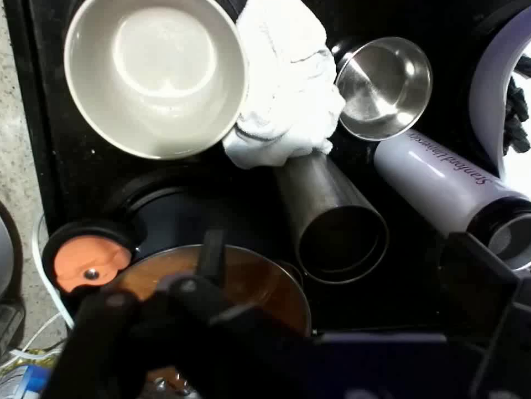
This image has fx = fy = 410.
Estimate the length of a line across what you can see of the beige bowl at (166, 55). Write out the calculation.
Actual span ≈ 15.7 cm
Edge pixels: (66, 80), (249, 80)
Span in the image = 249 - 66 = 183 px
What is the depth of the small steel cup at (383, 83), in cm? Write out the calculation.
Actual span ≈ 11.2 cm
Edge pixels: (379, 38), (389, 138)
Span in the image = √((389 - 379)² + (138 - 38)²) = 100 px
Depth = focal length · actual span / span in the image = 410 · 11.2 / 100 = 45.9 cm
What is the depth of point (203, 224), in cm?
40.6
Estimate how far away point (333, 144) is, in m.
0.506
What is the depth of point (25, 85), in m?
0.422
